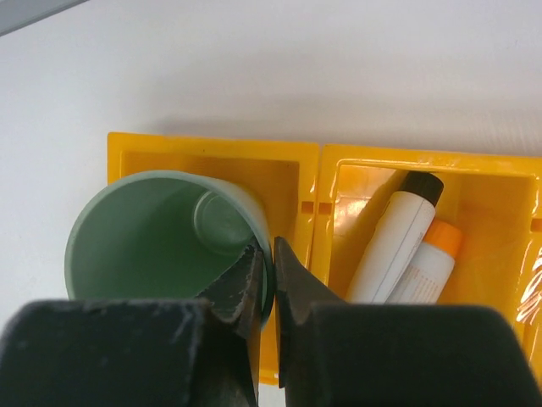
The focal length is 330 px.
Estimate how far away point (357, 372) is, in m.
0.030
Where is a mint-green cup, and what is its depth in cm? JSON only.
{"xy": [158, 233], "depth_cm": 19.0}
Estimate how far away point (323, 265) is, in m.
0.183
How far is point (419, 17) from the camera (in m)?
0.233
